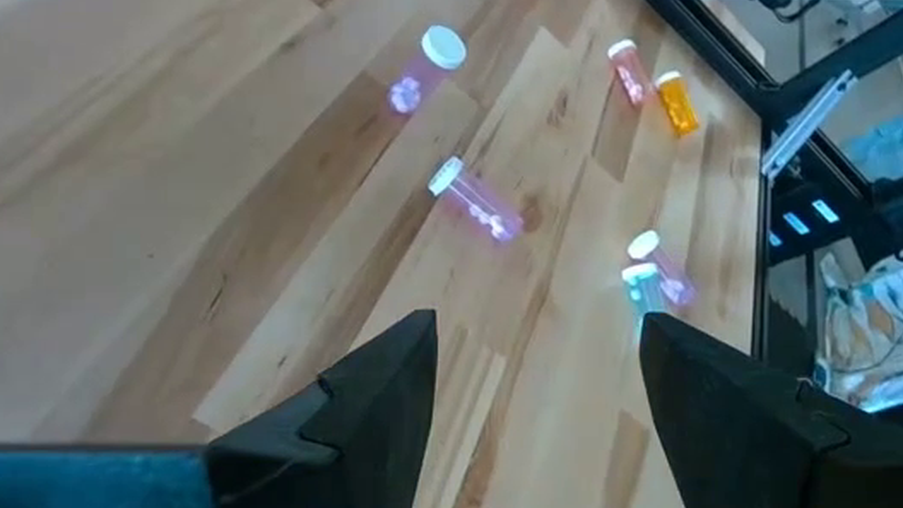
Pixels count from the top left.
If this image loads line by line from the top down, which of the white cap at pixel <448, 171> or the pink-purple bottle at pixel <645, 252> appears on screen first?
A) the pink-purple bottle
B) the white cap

B) the white cap

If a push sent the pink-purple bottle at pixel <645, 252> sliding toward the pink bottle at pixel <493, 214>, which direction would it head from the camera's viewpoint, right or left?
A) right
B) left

B) left

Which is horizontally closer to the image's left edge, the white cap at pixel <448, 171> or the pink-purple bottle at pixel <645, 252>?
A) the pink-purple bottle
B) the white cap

B) the white cap

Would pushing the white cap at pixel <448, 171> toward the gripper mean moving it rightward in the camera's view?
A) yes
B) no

A) yes

